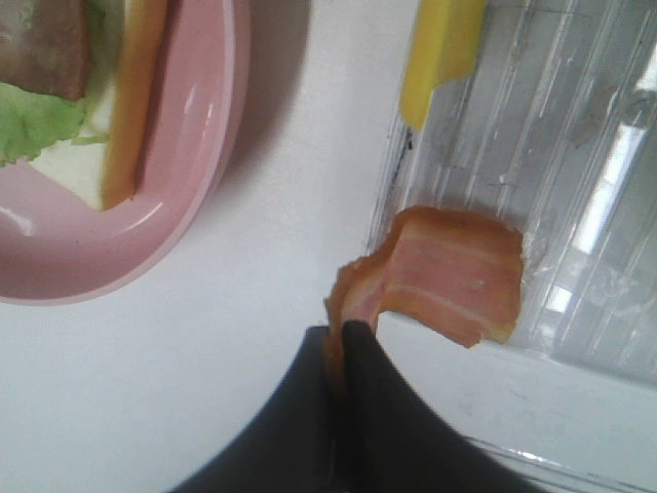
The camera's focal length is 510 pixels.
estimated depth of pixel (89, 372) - 24.4 centimetres
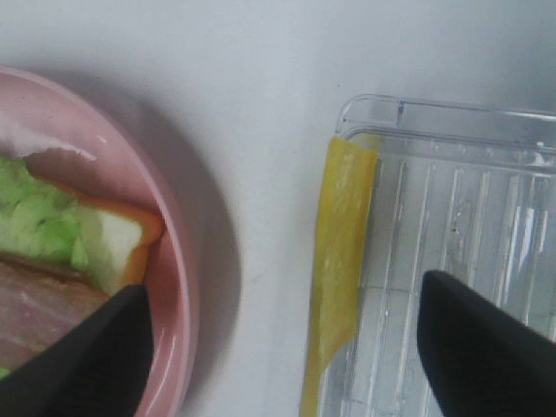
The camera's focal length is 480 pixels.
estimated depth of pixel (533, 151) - 19.4 centimetres
